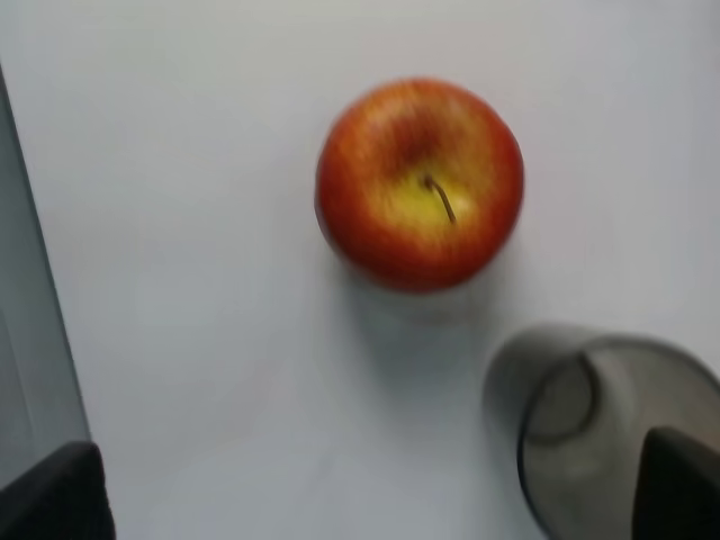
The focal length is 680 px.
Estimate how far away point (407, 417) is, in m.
0.311
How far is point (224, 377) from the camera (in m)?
0.313
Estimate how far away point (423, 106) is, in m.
0.238
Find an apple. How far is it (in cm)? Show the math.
Position in the image: (419, 180)
Edge pixels: (362, 273), (475, 95)
Apparent span = √((475 - 362)² + (273 - 95)²) = 211 px
Real span ≈ 7.5 cm
Depth = focal length × real span / apparent span = 680 × 7.5 / 211 = 24.2 cm
